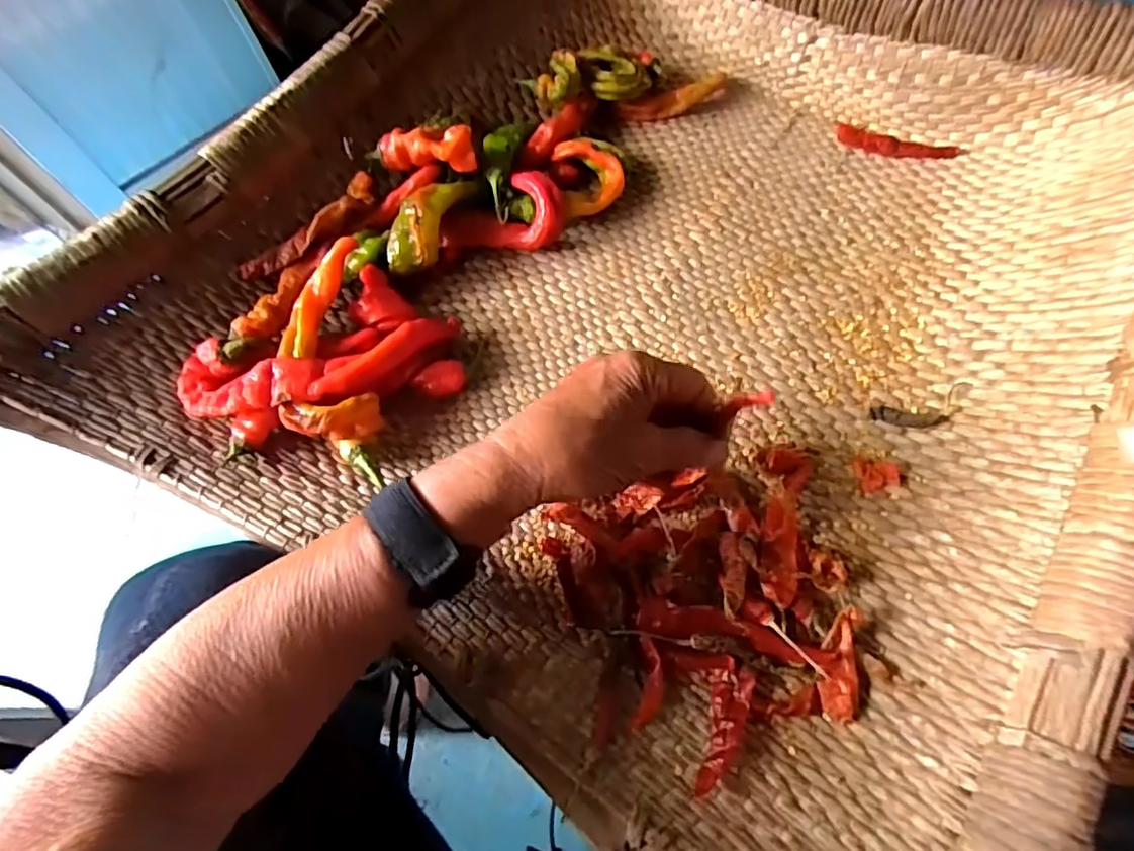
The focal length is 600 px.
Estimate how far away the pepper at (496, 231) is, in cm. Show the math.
Opposite edges: (443, 222), (565, 219)
Actual span ≈ 9.7 cm
Apparent span = √((565 - 443)² + (222 - 219)²) = 122 px
Distance = focal length × actual span / apparent span = 600 × 9.7 / 122 = 47.7 cm
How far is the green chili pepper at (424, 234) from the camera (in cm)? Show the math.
Opposite edges: (459, 180), (400, 275)
Actual span ≈ 8.5 cm
Apparent span = √((459 - 400)² + (275 - 180)²) = 112 px
Distance = focal length × actual span / apparent span = 600 × 8.5 / 112 = 45.5 cm
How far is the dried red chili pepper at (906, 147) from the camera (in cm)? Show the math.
Opposite edges: (835, 128), (963, 154)
Actual span ≈ 11.2 cm
Apparent span = √((963 - 835)² + (154 - 128)²) = 131 px
Distance = focal length × actual span / apparent span = 600 × 11.2 / 131 = 51.3 cm
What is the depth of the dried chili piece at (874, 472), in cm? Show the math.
Opposite edges: (853, 475), (905, 475)
Actual span ≈ 3.3 cm
Apparent span = 905 - 853 = 52 px
Distance = focal length × actual span / apparent span = 600 × 3.3 / 52 = 38.1 cm
